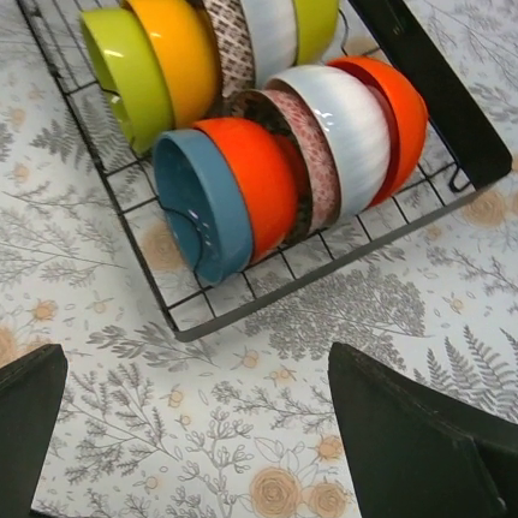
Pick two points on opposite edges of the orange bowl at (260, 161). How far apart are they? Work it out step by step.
True size ≈ 8.8 cm
Edges: (232, 118), (283, 238)
Size in the image = √((283 - 232)² + (238 - 118)²) = 130 px
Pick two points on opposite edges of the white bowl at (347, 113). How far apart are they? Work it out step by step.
True size ≈ 9.8 cm
Edges: (306, 65), (376, 193)
Size in the image = √((376 - 306)² + (193 - 65)²) = 146 px
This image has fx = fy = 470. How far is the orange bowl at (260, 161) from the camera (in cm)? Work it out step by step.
Distance from the camera = focal length × true size / size in the image = 470 × 8.8 / 130 = 31.8 cm
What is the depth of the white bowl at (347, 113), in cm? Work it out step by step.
Distance from the camera = focal length × true size / size in the image = 470 × 9.8 / 146 = 31.5 cm
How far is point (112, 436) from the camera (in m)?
0.38
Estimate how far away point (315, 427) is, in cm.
37.6
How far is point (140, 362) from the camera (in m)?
0.39
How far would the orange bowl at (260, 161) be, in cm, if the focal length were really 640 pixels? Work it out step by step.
Distance from the camera = focal length × true size / size in the image = 640 × 8.8 / 130 = 43.3 cm
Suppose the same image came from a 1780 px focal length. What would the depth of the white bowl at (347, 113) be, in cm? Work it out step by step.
Distance from the camera = focal length × true size / size in the image = 1780 × 9.8 / 146 = 119.5 cm
